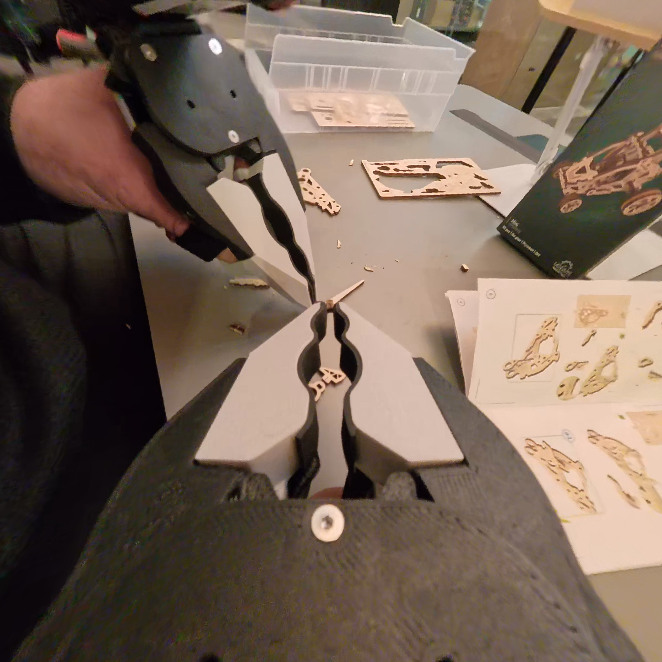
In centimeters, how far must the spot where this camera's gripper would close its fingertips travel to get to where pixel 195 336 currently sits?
11.2

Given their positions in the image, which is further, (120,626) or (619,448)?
(619,448)

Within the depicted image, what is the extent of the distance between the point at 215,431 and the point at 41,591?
113 millimetres

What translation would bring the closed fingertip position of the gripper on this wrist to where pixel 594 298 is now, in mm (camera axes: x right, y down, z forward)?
(176, -7, 34)

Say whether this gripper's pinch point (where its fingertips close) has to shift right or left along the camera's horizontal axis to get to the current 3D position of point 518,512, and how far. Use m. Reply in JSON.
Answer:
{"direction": "right", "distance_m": 0.036}

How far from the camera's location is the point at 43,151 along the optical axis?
0.462ft

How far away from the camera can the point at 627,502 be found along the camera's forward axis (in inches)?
6.43

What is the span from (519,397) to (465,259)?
15.1 centimetres

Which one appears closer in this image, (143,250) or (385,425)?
(385,425)

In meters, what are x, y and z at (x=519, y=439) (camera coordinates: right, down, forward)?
(0.121, 0.070, 0.179)

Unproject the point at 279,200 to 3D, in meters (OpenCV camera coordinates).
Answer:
(-0.033, -0.084, 0.179)

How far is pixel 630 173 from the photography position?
0.716 feet

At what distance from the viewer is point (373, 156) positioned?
400mm

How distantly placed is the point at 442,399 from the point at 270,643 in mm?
63

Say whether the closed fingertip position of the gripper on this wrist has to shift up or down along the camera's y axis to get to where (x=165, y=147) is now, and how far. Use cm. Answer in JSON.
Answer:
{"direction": "up", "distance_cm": 7.0}

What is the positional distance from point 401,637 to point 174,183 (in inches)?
6.59

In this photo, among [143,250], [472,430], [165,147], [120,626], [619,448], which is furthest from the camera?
[143,250]

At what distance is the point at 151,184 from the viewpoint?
150mm

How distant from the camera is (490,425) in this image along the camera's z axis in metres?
0.072

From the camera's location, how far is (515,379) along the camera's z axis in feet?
0.619

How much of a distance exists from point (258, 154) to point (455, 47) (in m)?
0.454

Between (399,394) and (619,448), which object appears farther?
(619,448)

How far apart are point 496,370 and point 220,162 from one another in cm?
20.9

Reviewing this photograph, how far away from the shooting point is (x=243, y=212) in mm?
158

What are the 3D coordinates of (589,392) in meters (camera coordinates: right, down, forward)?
(0.184, 0.044, 0.198)

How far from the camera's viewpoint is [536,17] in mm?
2201

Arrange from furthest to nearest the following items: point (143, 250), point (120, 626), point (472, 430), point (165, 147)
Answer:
point (143, 250), point (165, 147), point (472, 430), point (120, 626)
